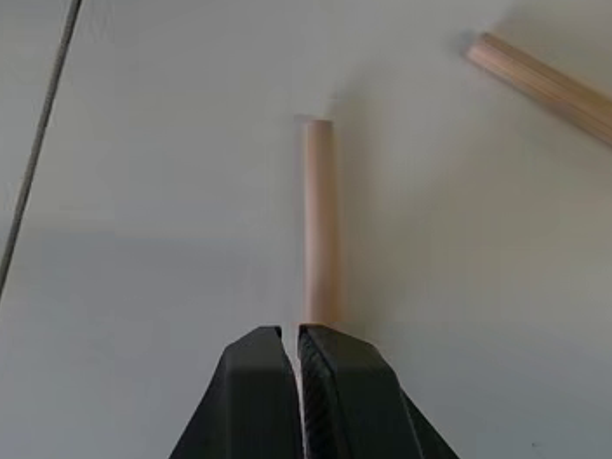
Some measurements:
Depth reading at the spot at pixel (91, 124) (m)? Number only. 0.130
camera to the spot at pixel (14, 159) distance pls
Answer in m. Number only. 0.133
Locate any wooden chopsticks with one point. (317, 218)
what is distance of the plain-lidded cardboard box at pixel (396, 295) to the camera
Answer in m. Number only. no plain-lidded cardboard box in this image
